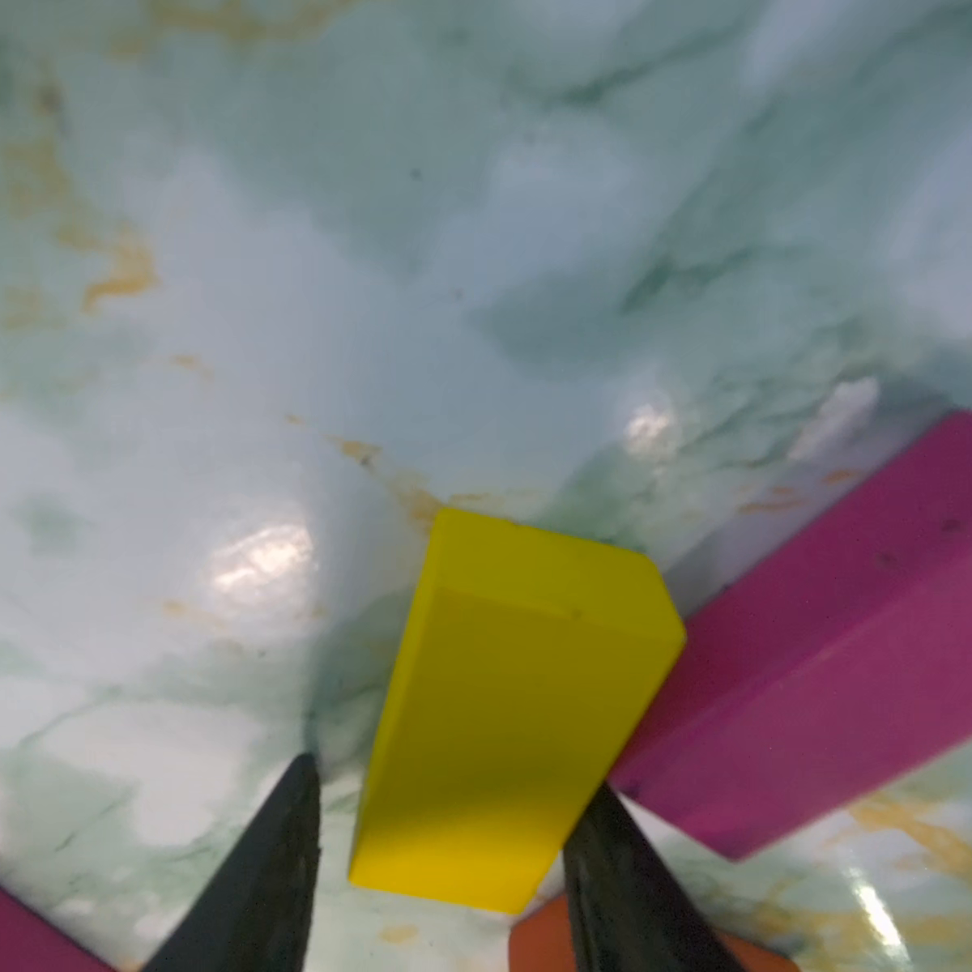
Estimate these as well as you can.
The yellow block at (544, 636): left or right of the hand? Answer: right
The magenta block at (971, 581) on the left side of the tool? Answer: nope
